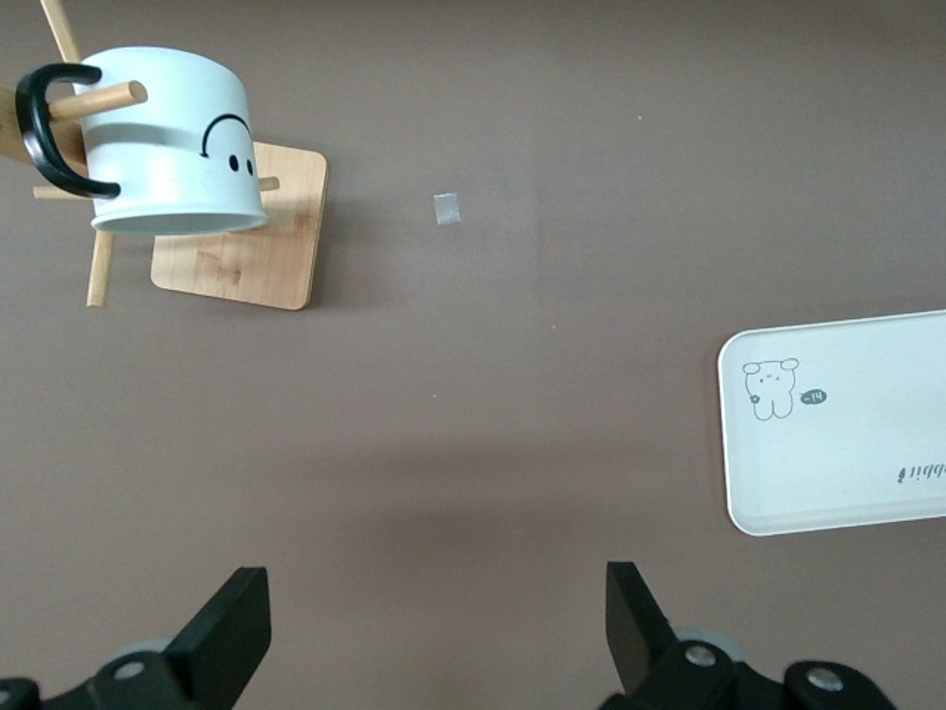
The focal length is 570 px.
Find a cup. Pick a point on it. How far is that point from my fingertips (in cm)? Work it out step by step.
Where the fingertips would meet: at (441, 578), depth ≈ 16.4 cm
Cup: at (172, 161), depth ≈ 29.4 cm
Ahead = object depth − fingertip depth = 29.4 − 16.4 = 13.0 cm
Right of the fingertips ≈ -14.8 cm
Down from the fingertips ≈ -16.6 cm
Total distance = √(ahead² + right² + down²) = √(13.0² + (-14.8)² + (-16.6)²) = 25.8 cm
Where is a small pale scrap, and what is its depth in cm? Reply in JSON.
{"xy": [445, 203], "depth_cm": 58.4}
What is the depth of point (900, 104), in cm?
58.1
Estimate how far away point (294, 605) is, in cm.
61.2
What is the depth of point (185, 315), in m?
0.59
